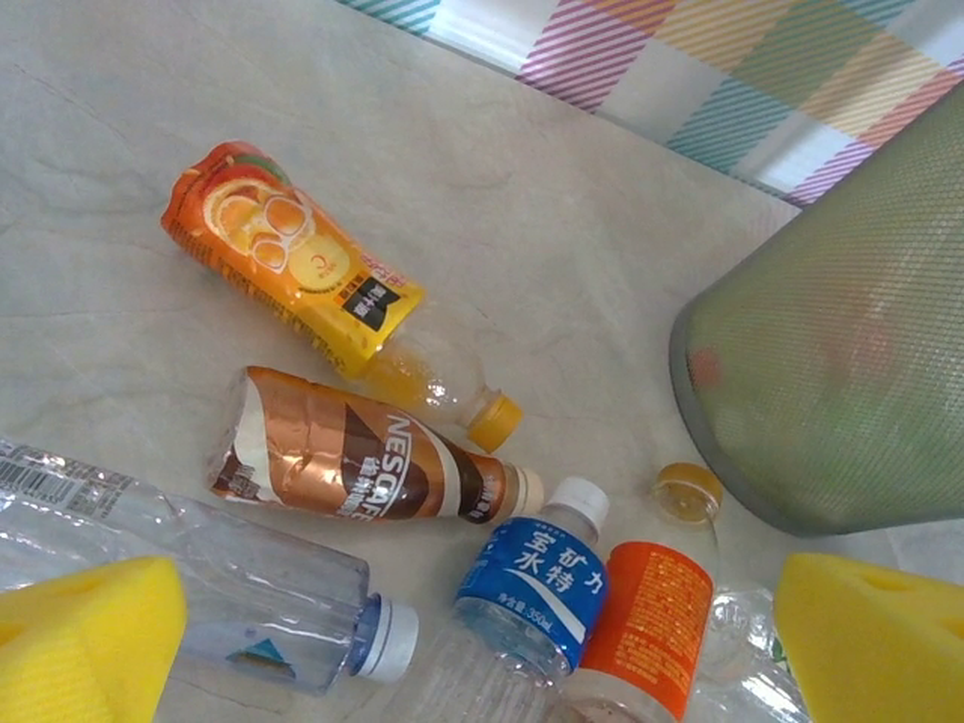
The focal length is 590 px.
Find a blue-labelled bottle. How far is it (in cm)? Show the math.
Location: (514, 636)
Edge pixels: (462, 584), (579, 656)
Apparent span = √((579 - 462)² + (656 - 584)²) = 137 px
True span ≈ 5.9 cm
Distance from the camera = focal length × true span / apparent span = 590 × 5.9 / 137 = 25.4 cm
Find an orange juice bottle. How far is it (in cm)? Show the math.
Location: (235, 214)
Edge pixels: (187, 170), (507, 436)
Apparent span = √((507 - 187)² + (436 - 170)²) = 416 px
True span ≈ 20.1 cm
Distance from the camera = focal length × true span / apparent span = 590 × 20.1 / 416 = 28.5 cm
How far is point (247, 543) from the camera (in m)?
0.228
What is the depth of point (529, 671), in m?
0.255
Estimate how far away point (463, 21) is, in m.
0.486
